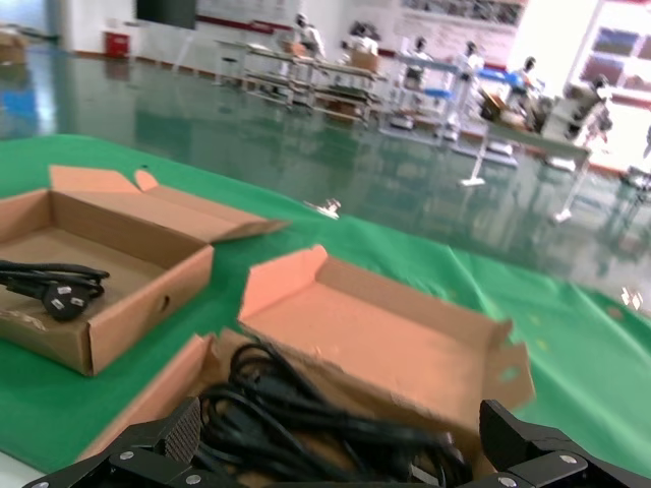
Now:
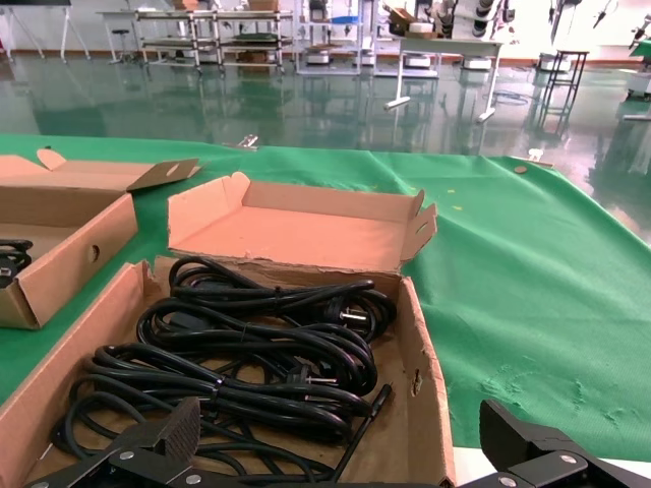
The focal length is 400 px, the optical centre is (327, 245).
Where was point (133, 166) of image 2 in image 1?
[217, 206]
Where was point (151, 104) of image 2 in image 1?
[237, 128]
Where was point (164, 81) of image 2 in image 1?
[255, 111]
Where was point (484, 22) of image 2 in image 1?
[578, 127]
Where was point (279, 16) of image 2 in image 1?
[374, 77]
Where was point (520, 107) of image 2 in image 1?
[597, 215]
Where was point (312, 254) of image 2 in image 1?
[382, 367]
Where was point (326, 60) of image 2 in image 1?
[409, 125]
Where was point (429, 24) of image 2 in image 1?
[521, 117]
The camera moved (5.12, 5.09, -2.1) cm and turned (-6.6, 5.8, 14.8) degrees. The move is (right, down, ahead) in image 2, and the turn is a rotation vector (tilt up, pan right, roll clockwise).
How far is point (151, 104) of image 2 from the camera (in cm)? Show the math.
In image 1: (237, 128)
Lens distortion: small
Corrected for the turn = (237, 128) rotated by (6.6, -5.8, -14.8) degrees = (154, 106)
Disparity in x = 154 - 151 = 3 px, too small to triangulate
Depth ≈ 378.5 cm
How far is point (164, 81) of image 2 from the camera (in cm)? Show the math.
In image 1: (255, 111)
Lens distortion: small
Corrected for the turn = (255, 111) rotated by (6.6, -5.8, -14.8) degrees = (168, 84)
Disparity in x = 168 - 164 = 4 px, too small to triangulate
Depth ≈ 444.5 cm
